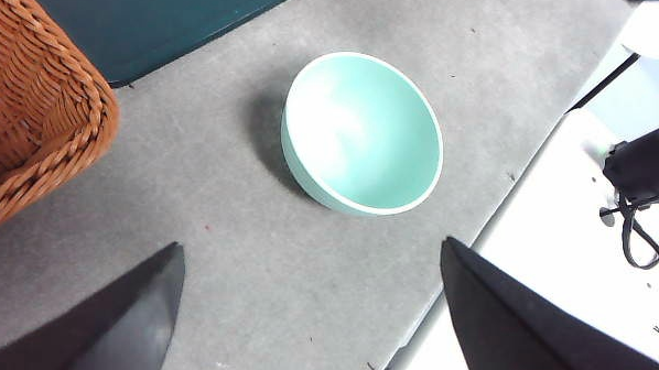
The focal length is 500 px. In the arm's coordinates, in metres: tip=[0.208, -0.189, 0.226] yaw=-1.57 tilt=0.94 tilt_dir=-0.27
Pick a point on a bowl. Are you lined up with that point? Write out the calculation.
Bowl: at (364, 134)
Where the gripper would land, going straight down: (195, 357)
Gap right in the image ≈ 0.114 m
Gap up in the image ≈ 0.168 m
Image right, in the arm's axes = (cos(yaw), sin(yaw)) = (cos(-1.57), sin(-1.57)) = (0.001, -1.000)
Image up, in the arm's axes = (-sin(yaw), cos(yaw)) = (1.000, 0.001)
Move = gap right * image right + gap up * image up = 0.114 * (0.001, -1.000) + 0.168 * (1.000, 0.001) = (0.168, -0.114) m
New position = tip + move = (0.208, -0.189) + (0.168, -0.114) = (0.376, -0.303) m
Length of the move = sqrt(0.168^2 + (-0.114)^2) = 0.203 m
Lined up (within 0.02 m)? 0.203 >= 0.02, so no
